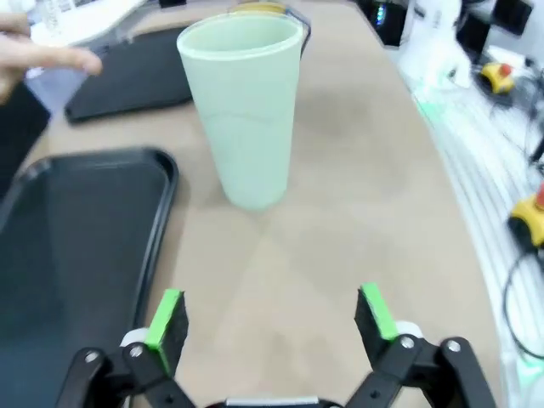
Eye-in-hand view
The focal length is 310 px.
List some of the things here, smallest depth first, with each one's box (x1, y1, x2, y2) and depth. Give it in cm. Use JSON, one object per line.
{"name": "light green plastic cup", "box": [177, 12, 303, 210], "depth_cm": 16.9}
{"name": "black plastic tray", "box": [0, 148, 178, 408], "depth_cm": 27.9}

